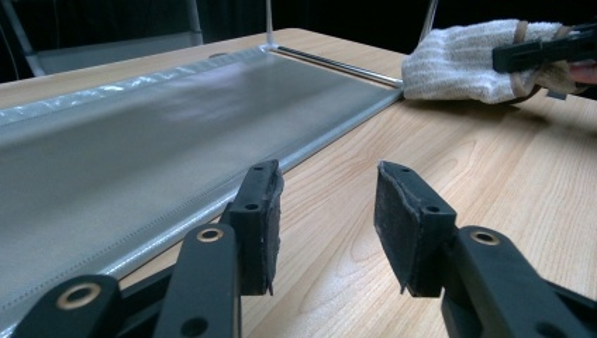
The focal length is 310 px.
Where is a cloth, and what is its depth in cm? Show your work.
Position in the image: (448, 73)
Edges: (483, 23), (493, 101)
Span in the image = √((493 − 483)² + (101 − 23)²) = 79 px
Real span ≈ 8.7 cm
Depth = focal length × real span / span in the image = 310 × 8.7 / 79 = 34.1 cm
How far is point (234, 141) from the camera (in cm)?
28.5
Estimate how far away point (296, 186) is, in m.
0.237
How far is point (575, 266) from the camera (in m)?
0.184
